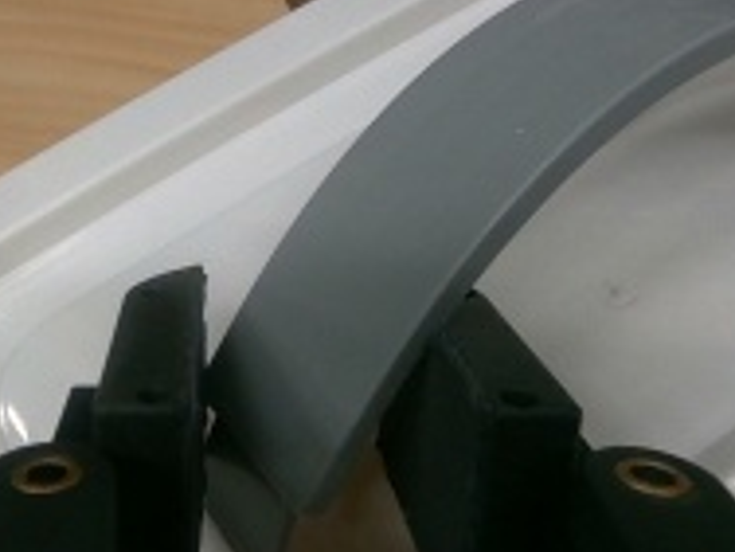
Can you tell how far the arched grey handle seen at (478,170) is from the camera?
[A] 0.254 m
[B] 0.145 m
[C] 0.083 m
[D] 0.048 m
[C] 0.083 m

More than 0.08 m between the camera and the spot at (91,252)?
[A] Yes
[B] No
[A] Yes

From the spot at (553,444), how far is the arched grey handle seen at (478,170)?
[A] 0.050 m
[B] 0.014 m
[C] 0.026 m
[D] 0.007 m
[C] 0.026 m

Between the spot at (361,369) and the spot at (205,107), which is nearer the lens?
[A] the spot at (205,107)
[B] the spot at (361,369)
[B] the spot at (361,369)

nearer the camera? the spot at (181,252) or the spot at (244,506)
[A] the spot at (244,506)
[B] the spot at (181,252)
[A] the spot at (244,506)

